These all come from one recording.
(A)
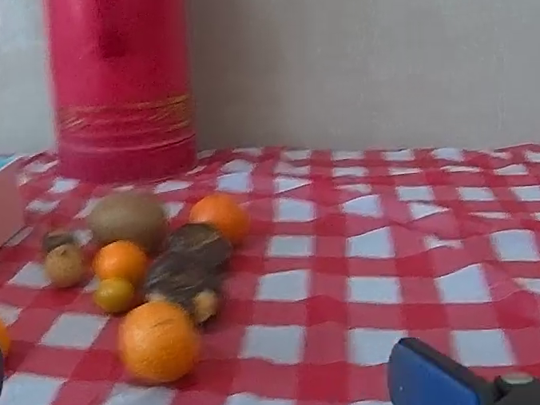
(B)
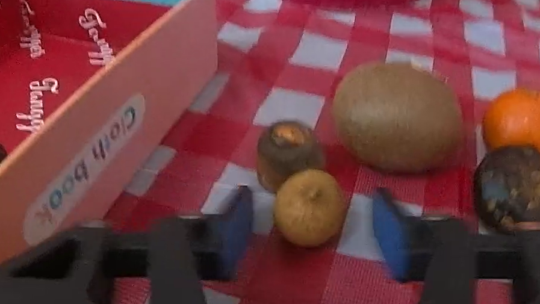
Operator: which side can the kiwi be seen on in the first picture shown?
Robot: left
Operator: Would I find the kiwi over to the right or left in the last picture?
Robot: right
